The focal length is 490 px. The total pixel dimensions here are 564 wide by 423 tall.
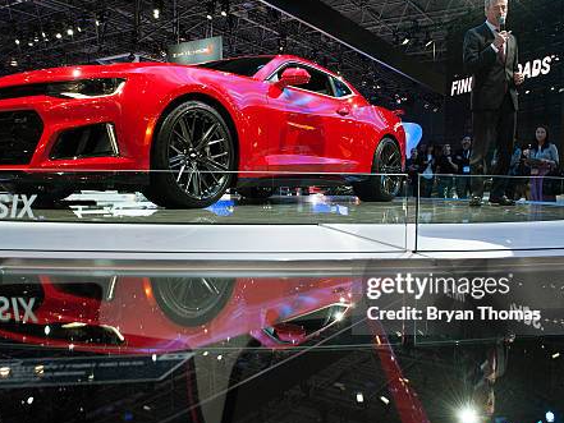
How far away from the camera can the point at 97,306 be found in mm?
1597

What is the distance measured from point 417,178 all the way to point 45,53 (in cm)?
2220

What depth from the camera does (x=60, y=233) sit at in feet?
7.69

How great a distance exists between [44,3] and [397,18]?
11608mm

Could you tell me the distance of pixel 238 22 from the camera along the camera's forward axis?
16.9 metres

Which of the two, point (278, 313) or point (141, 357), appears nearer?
point (141, 357)

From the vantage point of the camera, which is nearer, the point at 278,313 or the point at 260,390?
the point at 260,390

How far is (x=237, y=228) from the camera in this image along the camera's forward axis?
265 centimetres

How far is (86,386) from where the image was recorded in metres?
1.12

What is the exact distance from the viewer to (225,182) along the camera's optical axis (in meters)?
3.12

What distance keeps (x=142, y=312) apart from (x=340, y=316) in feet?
2.08

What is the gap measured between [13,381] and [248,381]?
542 mm

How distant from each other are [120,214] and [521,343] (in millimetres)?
2086

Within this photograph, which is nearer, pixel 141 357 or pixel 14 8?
pixel 141 357

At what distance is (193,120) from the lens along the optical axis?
305 centimetres

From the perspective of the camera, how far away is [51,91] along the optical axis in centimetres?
267

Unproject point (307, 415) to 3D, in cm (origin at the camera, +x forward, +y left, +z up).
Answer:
(104, -5, -43)

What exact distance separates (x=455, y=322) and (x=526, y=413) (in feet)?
1.85

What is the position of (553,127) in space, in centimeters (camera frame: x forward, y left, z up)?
(1354, -749, 233)

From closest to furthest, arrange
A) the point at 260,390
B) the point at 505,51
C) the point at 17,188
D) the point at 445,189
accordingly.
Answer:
the point at 260,390
the point at 445,189
the point at 17,188
the point at 505,51

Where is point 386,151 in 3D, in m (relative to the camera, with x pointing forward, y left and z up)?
(5.26, -1.13, 0.65)

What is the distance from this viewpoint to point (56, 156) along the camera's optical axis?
2589 millimetres

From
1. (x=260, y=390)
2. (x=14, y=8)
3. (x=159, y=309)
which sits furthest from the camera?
(x=14, y=8)
